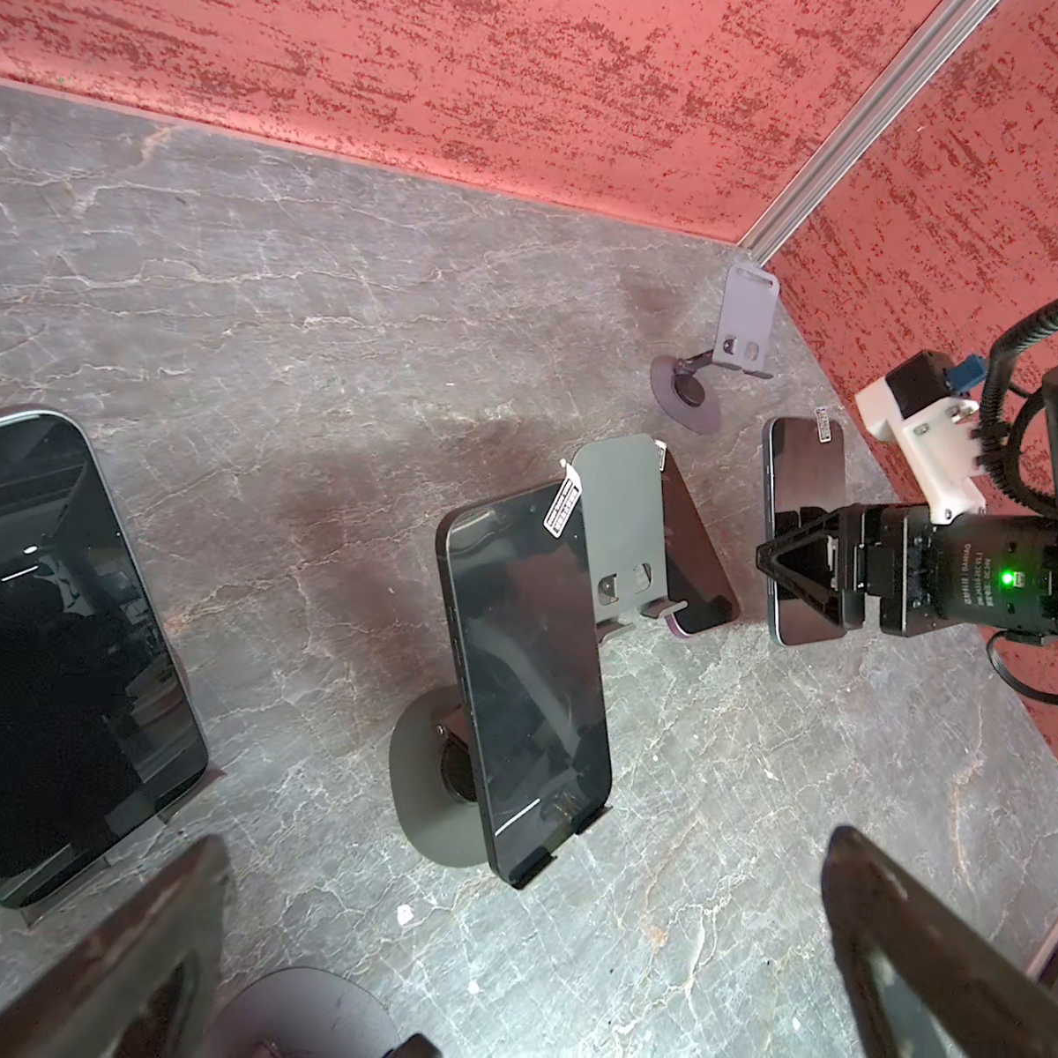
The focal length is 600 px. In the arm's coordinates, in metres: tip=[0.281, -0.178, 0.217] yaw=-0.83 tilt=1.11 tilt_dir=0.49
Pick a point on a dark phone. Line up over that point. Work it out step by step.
Dark phone: pixel (513, 570)
Going straight down, the gripper lands at: (299, 920)
Error right in the picture ~ 0.039 m
Error up in the picture ~ 0.103 m
Picture right, in the arm's axes = (cos(yaw), sin(yaw)) = (cos(-0.83), sin(-0.83)) = (0.675, -0.738)
Picture up, in the arm's axes = (-sin(yaw), cos(yaw)) = (0.738, 0.675)
Move = error right * picture right + error up * picture up = 0.039 * (0.675, -0.738) + 0.103 * (0.738, 0.675) = (0.102, 0.041) m
Goal = tip + move = (0.281, -0.178) + (0.102, 0.041) = (0.383, -0.137) m
Length of the move = sqrt(0.102**2 + 0.041**2) = 0.110 m
Lined up before the move (within 0.02 m)? 0.110 >= 0.02, so no
